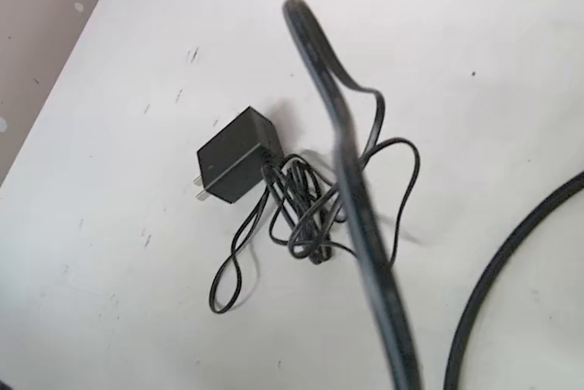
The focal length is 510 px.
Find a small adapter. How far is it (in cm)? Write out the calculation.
Position in the image: (245, 149)
Endpoints: (214, 136), (255, 184)
Size in the image = √((255 - 214)² + (184 - 136)²) = 63 px
Actual size ≈ 4.1 cm
Distance from the camera = focal length × actual size / size in the image = 510 × 4.1 / 63 = 33.2 cm
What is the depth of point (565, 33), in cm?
26.0
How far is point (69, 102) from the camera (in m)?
0.531
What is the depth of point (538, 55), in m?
0.263
